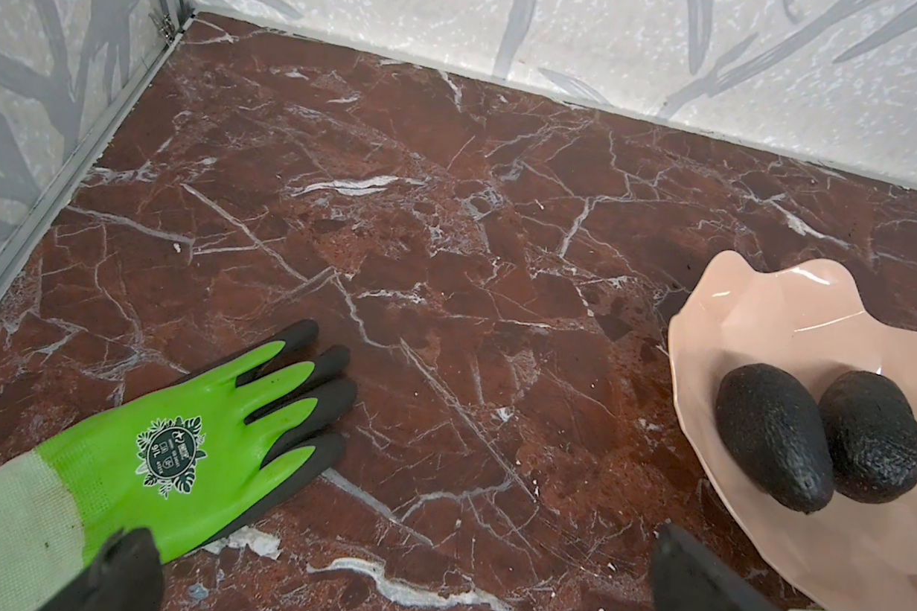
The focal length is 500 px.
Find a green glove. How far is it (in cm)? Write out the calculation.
Location: (181, 464)
Edges: (103, 412), (174, 558)
Size in the image = sqrt((174 - 103)^2 + (558 - 412)^2) = 162 px
True size ≈ 9.2 cm
Depth = focal length * true size / size in the image = 500 * 9.2 / 162 = 28.4 cm
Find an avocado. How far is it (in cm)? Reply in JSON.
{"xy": [767, 411], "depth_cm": 34.0}
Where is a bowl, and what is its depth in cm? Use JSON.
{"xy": [915, 557], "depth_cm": 32.7}
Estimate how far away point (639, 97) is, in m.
0.598
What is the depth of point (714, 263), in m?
0.384
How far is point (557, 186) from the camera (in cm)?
49.9
